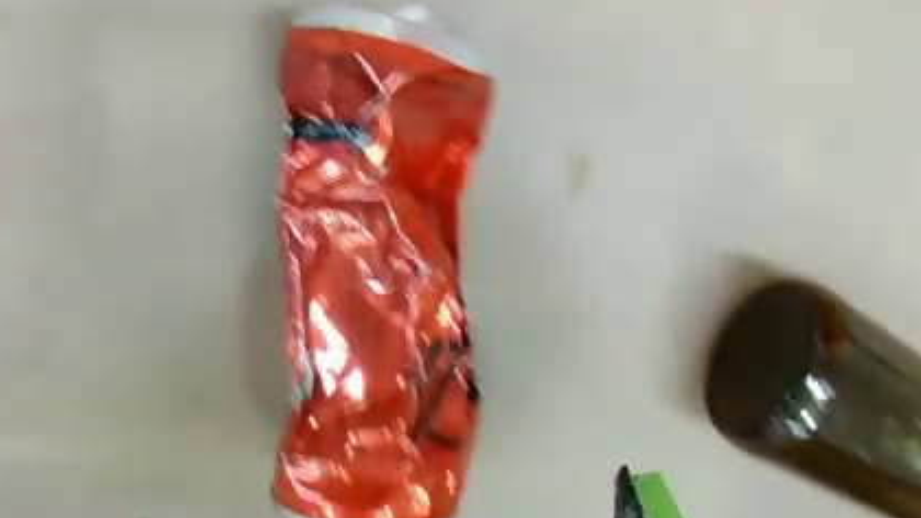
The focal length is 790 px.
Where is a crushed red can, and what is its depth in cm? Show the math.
Location: (380, 275)
Opposite edges: (282, 272), (458, 275)
Size in pixels = sqrt((458 - 282)^2 + (275 - 272)^2) = 176 px
Actual size: about 4.2 cm
Depth = focal length * actual size / size in pixels = 790 * 4.2 / 176 = 18.9 cm
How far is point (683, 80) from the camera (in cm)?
22.0
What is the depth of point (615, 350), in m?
0.235
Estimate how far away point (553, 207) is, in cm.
22.4
